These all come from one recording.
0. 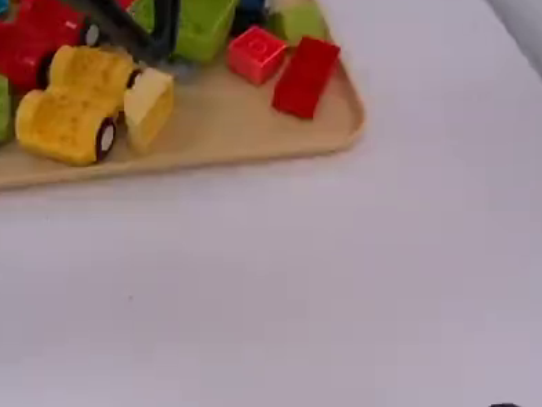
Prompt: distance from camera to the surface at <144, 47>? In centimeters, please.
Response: 21.7

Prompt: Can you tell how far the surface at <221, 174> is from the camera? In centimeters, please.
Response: 36.8

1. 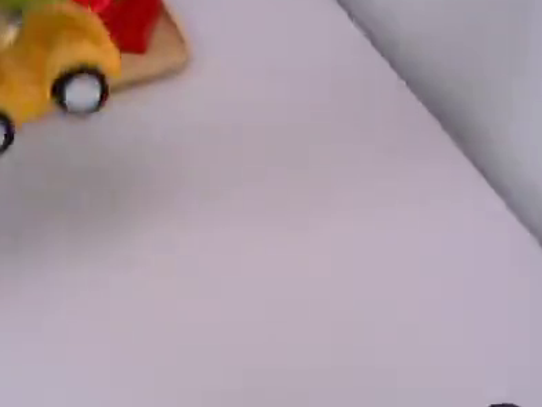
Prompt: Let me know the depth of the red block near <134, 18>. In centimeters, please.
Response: 46.7

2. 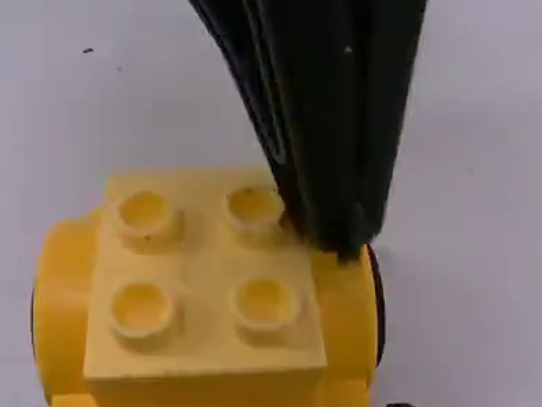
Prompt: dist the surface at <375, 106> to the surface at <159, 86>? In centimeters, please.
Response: 11.6

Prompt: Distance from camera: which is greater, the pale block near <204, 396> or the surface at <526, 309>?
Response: surface at <526, 309>

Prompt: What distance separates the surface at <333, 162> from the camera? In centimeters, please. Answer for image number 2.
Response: 6.8

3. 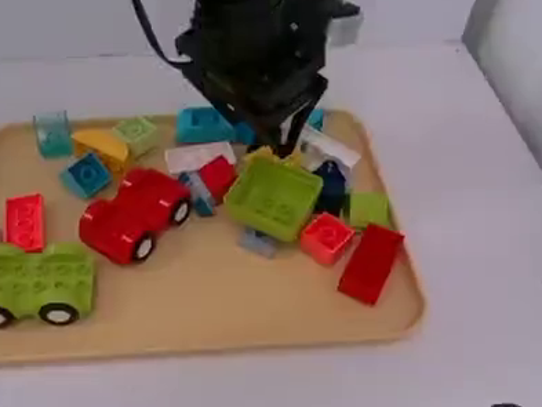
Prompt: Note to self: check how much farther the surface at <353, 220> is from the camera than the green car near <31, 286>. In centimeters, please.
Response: 7.2

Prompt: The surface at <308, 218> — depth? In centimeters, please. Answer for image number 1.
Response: 40.6

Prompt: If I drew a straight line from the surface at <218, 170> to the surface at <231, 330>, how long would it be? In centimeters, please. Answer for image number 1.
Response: 13.0

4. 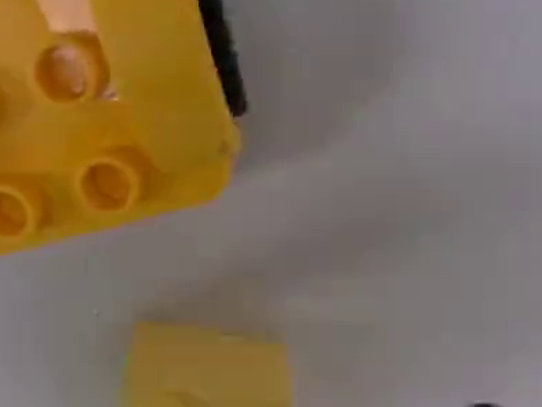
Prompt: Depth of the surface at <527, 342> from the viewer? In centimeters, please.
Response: 11.9

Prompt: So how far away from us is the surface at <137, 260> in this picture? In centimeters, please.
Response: 10.5

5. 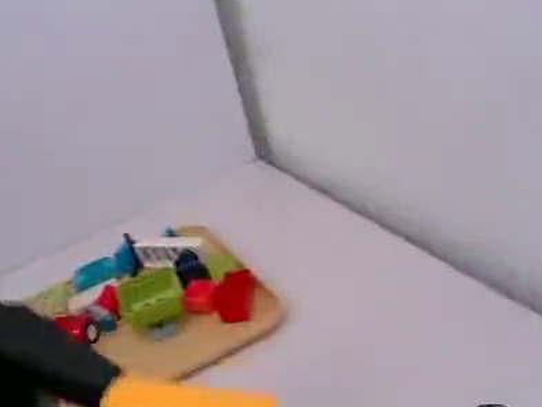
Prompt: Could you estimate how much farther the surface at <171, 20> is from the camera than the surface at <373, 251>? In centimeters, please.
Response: 16.9

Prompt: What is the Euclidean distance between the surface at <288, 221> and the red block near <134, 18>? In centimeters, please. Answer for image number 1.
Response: 22.6

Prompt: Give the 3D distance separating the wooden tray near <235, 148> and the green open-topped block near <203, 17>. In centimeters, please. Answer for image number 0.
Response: 10.5

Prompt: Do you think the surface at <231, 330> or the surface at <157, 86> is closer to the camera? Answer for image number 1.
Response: surface at <231, 330>

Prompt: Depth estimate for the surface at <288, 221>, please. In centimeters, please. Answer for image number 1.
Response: 40.2

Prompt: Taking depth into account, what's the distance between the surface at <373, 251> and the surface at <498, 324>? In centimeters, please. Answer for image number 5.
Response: 17.1

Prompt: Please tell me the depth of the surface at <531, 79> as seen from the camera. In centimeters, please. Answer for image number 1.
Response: 42.2

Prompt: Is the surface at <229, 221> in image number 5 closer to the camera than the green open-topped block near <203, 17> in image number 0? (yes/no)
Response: no

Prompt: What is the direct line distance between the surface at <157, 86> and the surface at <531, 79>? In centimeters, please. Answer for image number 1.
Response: 29.0

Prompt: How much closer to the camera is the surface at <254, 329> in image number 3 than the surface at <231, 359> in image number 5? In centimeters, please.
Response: 11.4

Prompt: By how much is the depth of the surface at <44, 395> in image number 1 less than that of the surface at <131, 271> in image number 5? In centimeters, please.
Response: 38.7

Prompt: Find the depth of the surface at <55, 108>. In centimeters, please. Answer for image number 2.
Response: 16.0

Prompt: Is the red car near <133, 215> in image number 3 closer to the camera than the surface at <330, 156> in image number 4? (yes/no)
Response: no

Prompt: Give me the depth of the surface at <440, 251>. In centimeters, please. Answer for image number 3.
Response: 48.0

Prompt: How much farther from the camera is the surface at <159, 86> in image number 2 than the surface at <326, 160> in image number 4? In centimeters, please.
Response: 6.9

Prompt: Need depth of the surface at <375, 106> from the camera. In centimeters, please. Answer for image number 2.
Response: 6.5

